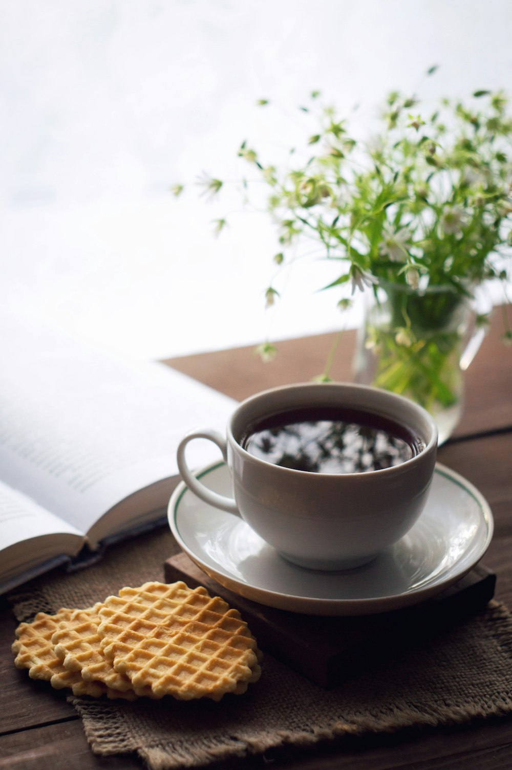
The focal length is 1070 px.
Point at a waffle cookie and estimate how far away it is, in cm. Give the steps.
Position in the image: (178, 641)
Opposite edges: (100, 615), (260, 669)
Apparent size = sqrt((260 - 100)**2 + (669 - 615)**2) = 169 px
Actual size ~ 7.4 cm
Distance from the camera = focal length * actual size / apparent size = 1070 * 7.4 / 169 = 46.9 cm
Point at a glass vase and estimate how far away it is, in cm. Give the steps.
Position in the image: (421, 346)
Opposite edges: (401, 284), (449, 435)
Apparent size = sqrt((449 - 401)**2 + (435 - 284)**2) = 158 px
Actual size ~ 9.4 cm
Distance from the camera = focal length * actual size / apparent size = 1070 * 9.4 / 158 = 63.7 cm
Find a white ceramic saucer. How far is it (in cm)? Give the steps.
Position in the image: (346, 590)
Opposite edges: (184, 550), (485, 550)
Apparent size = 485 - 184 = 301 px
Actual size ~ 14.0 cm
Distance from the camera = focal length * actual size / apparent size = 1070 * 14.0 / 301 = 49.8 cm
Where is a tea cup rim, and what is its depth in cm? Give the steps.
Position in the image: (347, 387)
Opposite edges: (228, 424), (436, 431)
Apparent size = sqrt((436 - 228)**2 + (431 - 424)**2) = 208 px
Actual size ~ 9.8 cm
Distance from the camera = focal length * actual size / apparent size = 1070 * 9.8 / 208 = 50.4 cm
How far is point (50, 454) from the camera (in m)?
0.61
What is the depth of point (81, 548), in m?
0.54
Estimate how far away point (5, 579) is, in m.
0.51
